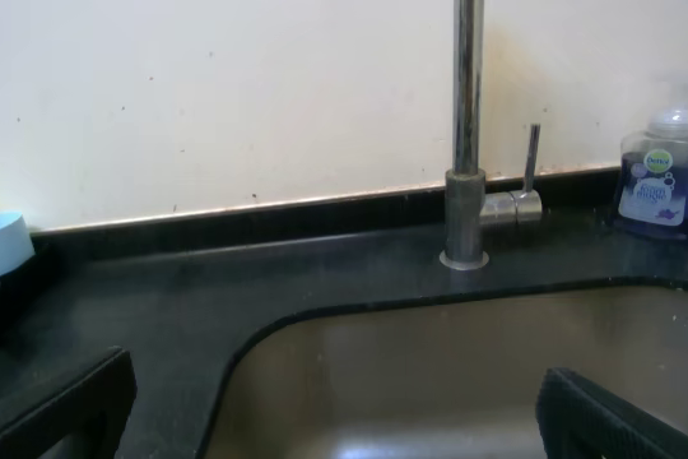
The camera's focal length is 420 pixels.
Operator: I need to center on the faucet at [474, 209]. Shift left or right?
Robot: I'd say right.
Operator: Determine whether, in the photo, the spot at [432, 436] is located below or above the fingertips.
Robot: In the photo, the spot at [432, 436] is below the fingertips.
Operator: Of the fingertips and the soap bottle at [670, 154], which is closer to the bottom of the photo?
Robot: The fingertips are closer to the bottom edge than the soap bottle at [670, 154].
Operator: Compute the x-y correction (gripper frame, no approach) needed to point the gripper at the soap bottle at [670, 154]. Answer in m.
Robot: Move 0.305 m right and 0.042 m down.
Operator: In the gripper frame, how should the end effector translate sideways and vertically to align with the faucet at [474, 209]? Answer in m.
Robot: It's 0.119 m right and 0.082 m down.
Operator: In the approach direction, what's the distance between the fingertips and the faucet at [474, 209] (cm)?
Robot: Roughly 27.1 cm.
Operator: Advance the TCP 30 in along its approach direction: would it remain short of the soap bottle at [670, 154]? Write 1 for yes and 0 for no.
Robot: 0
